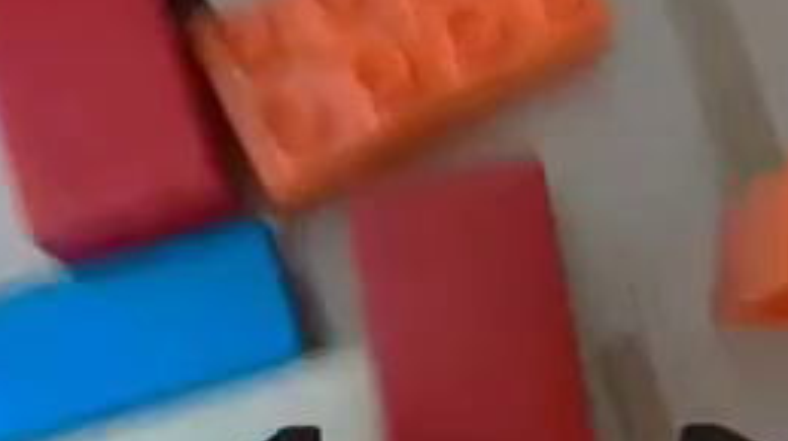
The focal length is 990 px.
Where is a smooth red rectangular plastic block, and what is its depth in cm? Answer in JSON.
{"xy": [482, 390], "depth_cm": 14.2}
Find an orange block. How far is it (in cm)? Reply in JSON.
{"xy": [381, 50], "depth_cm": 15.8}
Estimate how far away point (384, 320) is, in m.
0.14
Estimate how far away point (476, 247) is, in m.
0.14
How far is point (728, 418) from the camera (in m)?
0.17
